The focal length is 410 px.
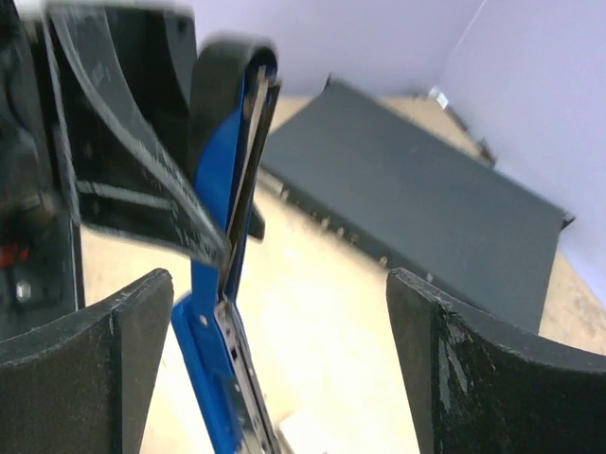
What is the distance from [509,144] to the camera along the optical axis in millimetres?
773

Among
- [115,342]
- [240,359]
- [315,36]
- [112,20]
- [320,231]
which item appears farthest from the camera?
[315,36]

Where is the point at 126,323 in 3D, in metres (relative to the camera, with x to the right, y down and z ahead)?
(-0.045, 0.025, 0.102)

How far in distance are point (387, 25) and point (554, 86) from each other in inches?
11.65

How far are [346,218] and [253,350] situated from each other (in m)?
0.208

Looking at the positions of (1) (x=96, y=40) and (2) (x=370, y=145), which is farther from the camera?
(2) (x=370, y=145)

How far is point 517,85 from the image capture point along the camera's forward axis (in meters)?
0.744

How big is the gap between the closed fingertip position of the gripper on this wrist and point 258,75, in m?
0.077

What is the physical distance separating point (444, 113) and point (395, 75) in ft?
0.422

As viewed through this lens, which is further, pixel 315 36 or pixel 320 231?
pixel 315 36

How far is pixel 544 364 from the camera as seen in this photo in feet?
0.213

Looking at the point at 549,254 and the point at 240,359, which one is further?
the point at 549,254

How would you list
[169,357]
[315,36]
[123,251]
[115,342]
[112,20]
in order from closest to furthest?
[115,342] → [112,20] → [169,357] → [123,251] → [315,36]

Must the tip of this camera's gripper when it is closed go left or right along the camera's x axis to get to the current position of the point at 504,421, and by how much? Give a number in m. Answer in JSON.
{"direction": "right", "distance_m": 0.044}

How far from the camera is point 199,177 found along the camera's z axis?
0.178m

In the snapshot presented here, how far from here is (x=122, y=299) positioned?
107mm

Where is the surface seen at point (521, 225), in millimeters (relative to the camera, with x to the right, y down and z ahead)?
(324, -2, 625)

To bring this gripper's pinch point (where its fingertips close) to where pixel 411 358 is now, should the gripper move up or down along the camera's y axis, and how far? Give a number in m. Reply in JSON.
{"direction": "down", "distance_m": 0.022}

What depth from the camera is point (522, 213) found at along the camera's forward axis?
2.119 ft

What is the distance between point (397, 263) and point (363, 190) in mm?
114

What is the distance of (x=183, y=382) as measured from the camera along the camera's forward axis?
40.5cm

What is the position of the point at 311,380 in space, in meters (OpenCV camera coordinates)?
(0.009, 0.166, 0.442)

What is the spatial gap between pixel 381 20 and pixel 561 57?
29.6 centimetres

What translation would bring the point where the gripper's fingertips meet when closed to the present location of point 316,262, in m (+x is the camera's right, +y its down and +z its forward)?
(0.026, 0.029, 0.391)

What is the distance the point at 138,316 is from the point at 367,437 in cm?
38.1

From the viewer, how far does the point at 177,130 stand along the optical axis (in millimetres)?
207

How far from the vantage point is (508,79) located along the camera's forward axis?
2.486 ft
